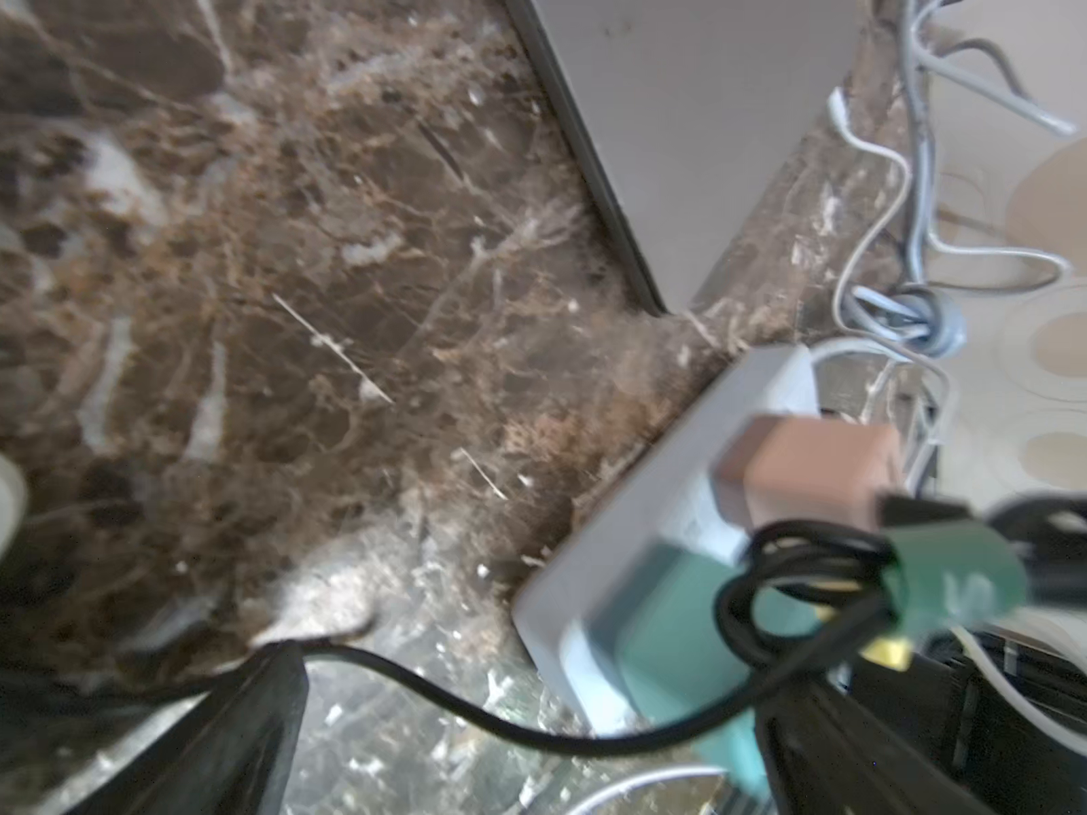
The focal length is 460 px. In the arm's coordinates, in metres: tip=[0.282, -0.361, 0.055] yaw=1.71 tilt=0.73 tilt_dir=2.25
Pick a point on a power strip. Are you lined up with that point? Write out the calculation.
Power strip: pixel (637, 486)
Where the gripper would land if lowered vertically: (425, 580)
Gap right in the picture ~ 0.079 m
Gap up in the picture ~ 0.014 m
Picture right, in the arm's axes = (cos(yaw), sin(yaw)) = (cos(1.71), sin(1.71)) = (-0.139, 0.990)
Picture up, in the arm's axes = (-sin(yaw), cos(yaw)) = (-0.990, -0.139)
Move = gap right * picture right + gap up * picture up = 0.079 * (-0.139, 0.990) + 0.014 * (-0.990, -0.139) = (-0.025, 0.076) m
Goal = tip + move = (0.282, -0.361) + (-0.025, 0.076) = (0.257, -0.285) m
Length of the move = sqrt((-0.025)**2 + 0.076**2) = 0.080 m
Lined up (within 0.02 m)? 0.080 >= 0.02, so no
